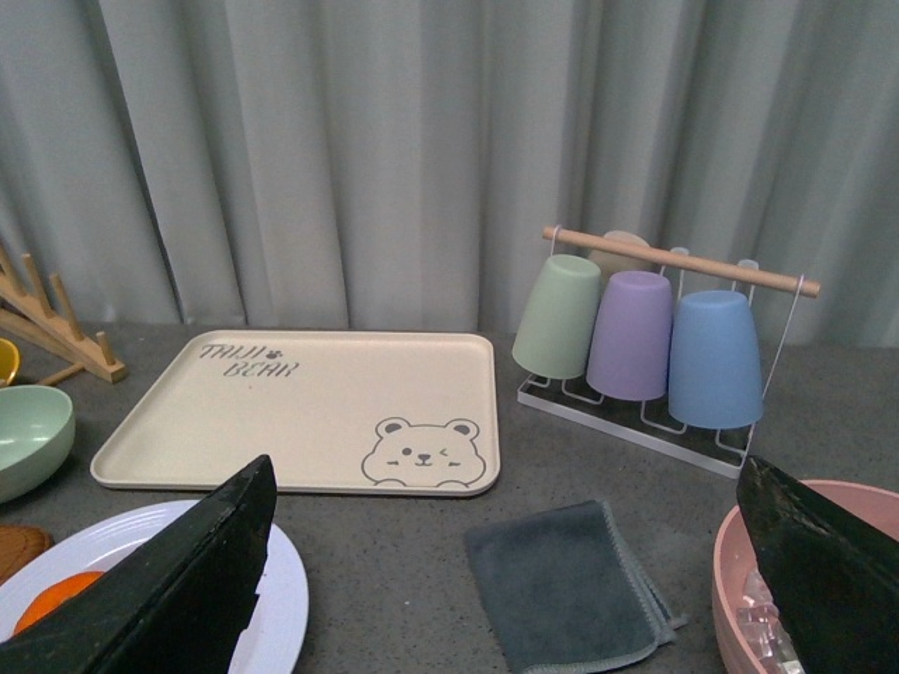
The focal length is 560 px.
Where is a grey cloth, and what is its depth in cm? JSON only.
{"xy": [572, 607], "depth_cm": 38.9}
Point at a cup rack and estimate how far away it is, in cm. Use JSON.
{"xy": [644, 424], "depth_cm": 56.1}
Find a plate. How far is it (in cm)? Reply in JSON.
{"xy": [270, 645], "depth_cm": 34.8}
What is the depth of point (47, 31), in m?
0.58
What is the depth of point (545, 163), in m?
0.64
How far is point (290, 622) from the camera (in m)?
0.36
